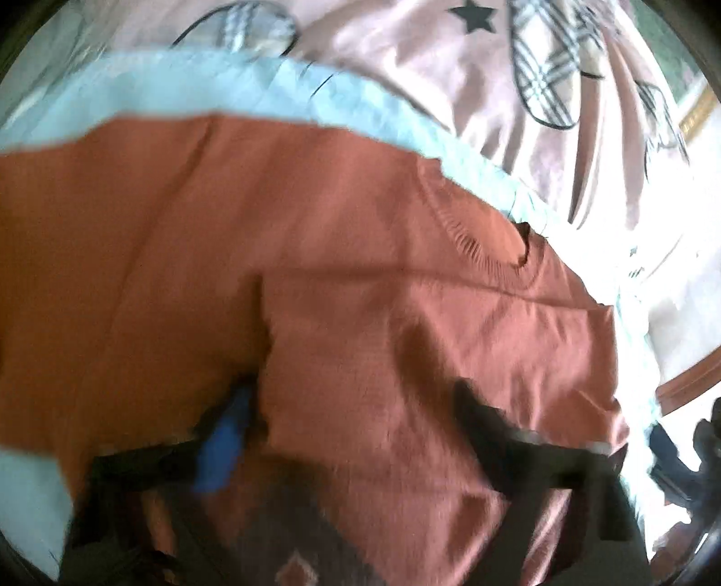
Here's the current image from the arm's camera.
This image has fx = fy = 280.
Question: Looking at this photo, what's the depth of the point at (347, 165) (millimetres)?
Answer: 166 millimetres.

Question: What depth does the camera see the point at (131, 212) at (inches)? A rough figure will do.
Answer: 4 inches.

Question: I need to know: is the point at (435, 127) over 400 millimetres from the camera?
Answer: No.

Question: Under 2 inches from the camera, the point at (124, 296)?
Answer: No.

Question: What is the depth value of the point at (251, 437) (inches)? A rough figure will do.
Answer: 3 inches.

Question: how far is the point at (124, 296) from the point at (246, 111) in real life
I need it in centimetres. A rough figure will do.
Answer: 16 centimetres.

